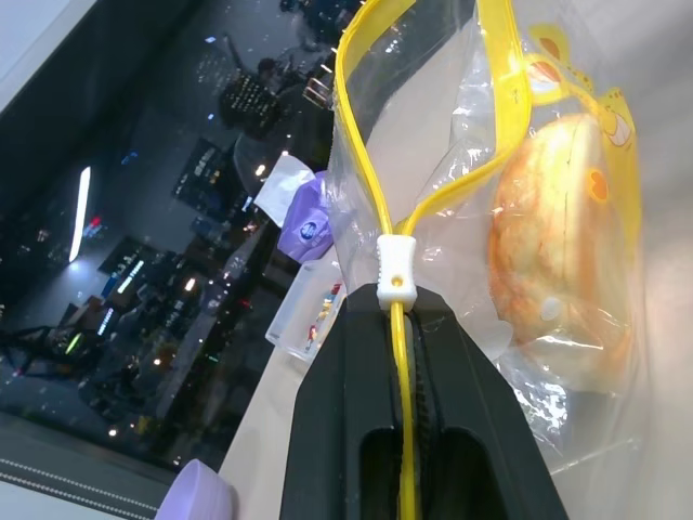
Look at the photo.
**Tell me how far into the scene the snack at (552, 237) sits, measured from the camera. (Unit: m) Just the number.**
0.138

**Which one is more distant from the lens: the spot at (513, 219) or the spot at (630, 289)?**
spot at (630, 289)

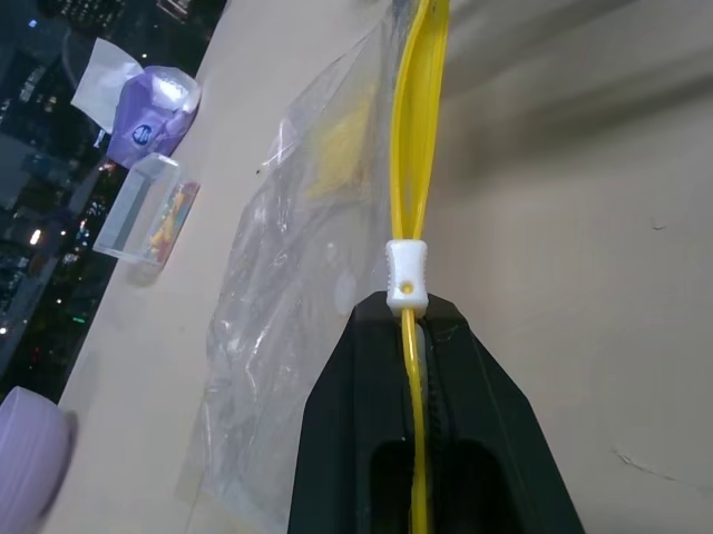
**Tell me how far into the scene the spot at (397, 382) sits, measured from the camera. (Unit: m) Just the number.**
0.067

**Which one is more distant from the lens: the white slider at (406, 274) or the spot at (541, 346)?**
spot at (541, 346)

